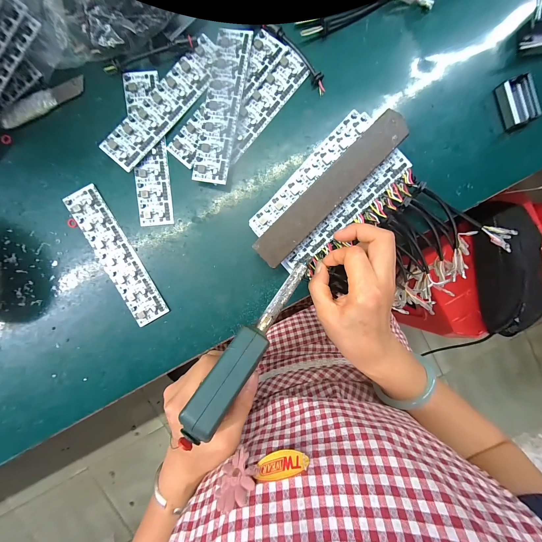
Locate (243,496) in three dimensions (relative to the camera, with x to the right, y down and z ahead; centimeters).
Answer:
(-2.0, 16.3, 16.9)

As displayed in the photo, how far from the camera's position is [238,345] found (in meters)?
0.18

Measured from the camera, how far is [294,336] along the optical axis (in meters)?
0.33

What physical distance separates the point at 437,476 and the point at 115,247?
1.211 ft

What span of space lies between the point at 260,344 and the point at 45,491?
1614mm

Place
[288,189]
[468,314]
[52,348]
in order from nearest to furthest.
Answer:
[288,189] < [52,348] < [468,314]

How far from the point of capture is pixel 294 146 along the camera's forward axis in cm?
28.2

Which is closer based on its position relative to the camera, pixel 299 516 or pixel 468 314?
pixel 299 516

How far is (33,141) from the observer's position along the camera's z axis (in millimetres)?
274

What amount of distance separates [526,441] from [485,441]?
4.399ft

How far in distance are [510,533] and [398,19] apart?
1.521ft

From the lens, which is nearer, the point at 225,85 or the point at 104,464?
the point at 225,85

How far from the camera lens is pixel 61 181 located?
0.28 metres

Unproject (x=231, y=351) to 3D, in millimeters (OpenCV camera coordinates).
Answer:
(-31, 63, 182)

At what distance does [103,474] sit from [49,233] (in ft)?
4.32

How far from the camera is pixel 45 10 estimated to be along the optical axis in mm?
242

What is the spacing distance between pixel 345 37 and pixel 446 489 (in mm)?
432

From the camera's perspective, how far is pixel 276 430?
8.48 inches

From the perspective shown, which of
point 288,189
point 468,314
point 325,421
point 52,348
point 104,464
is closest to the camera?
point 325,421

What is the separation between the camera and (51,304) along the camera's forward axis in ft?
0.94

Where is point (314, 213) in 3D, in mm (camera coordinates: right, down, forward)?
(45, -60, 244)

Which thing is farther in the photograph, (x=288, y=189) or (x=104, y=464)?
(x=104, y=464)

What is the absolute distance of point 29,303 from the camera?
28.9 centimetres
